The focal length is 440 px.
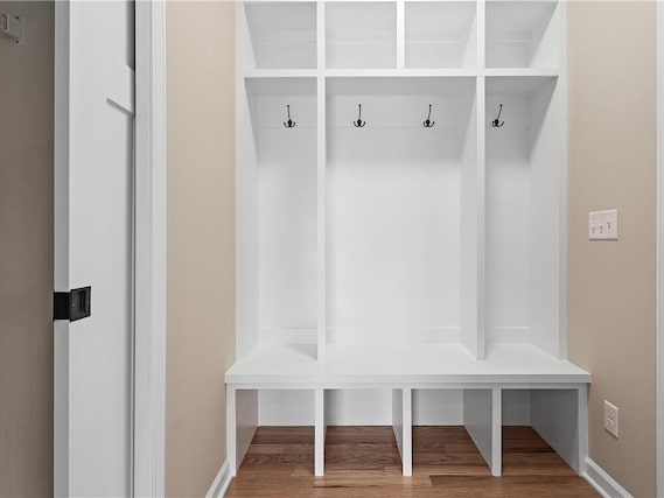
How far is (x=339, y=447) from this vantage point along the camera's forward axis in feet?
7.14

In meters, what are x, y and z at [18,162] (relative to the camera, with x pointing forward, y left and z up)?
(0.90, 0.63, 0.17)

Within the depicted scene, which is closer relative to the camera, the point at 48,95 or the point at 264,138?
the point at 48,95

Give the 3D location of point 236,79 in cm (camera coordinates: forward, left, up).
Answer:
(207, 45, 79)

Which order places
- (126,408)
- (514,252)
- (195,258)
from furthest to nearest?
(514,252)
(195,258)
(126,408)

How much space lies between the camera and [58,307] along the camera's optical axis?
897 millimetres

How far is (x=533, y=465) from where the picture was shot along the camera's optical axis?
198cm

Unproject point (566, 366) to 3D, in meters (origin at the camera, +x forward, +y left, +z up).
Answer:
(1.96, -1.06, -0.53)

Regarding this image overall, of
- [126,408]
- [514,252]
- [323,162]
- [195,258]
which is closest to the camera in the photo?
[126,408]

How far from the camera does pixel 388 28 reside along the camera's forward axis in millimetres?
2349

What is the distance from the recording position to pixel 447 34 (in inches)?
93.7

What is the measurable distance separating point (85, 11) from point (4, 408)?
0.84 meters

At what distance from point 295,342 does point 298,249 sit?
1.70ft

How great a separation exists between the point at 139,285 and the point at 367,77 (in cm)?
145

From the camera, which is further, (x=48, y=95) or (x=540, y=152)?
(x=540, y=152)

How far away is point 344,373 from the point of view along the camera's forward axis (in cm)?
189

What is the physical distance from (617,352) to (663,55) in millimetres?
1067

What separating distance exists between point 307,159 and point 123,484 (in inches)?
69.0

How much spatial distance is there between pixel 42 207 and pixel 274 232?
60.7 inches

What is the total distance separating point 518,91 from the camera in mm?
2297

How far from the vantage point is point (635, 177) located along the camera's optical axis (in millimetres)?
1562

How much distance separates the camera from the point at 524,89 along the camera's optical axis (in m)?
2.26

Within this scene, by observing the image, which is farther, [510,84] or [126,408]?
[510,84]
